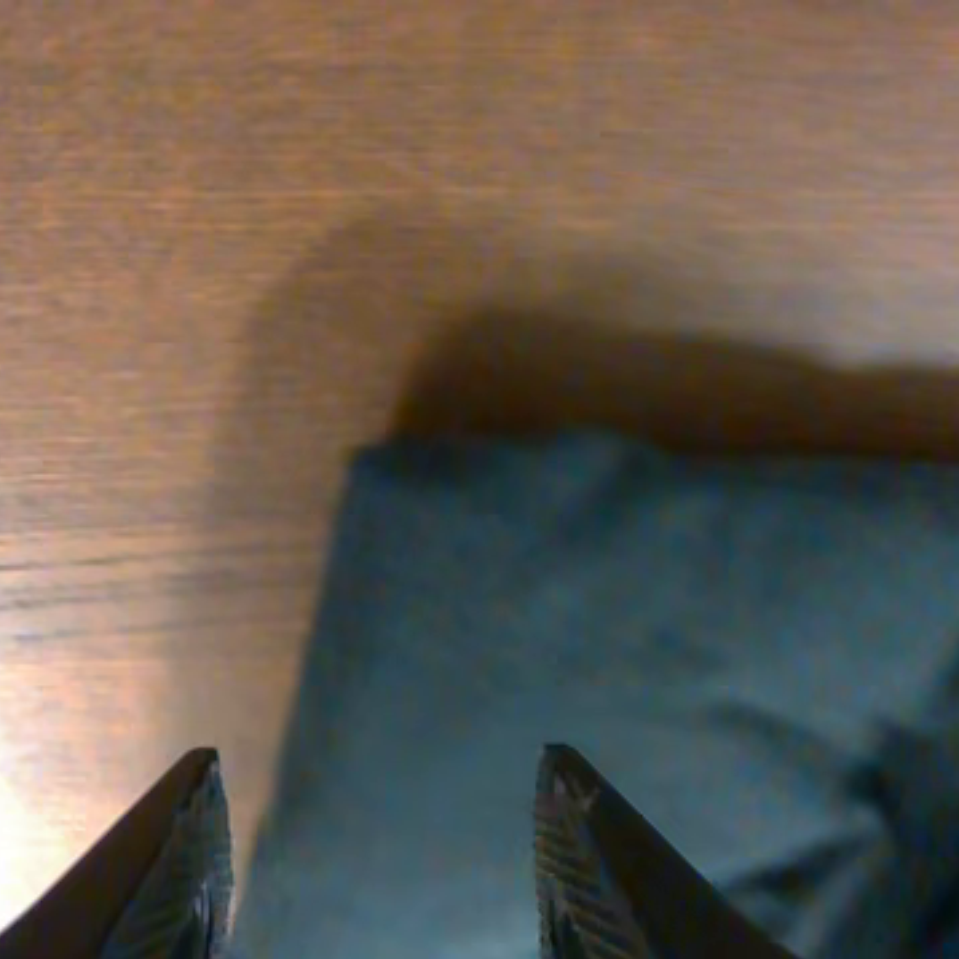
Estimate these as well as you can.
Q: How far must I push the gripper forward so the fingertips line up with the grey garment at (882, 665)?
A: The remaining forward travel before the fingers are even with the grey garment at (882, 665) is 85 millimeters.
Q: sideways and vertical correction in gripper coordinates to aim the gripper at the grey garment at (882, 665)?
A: To line the gripper up with the grey garment at (882, 665) in its own frame, it should move 111 millimeters to the right and 49 millimeters down.
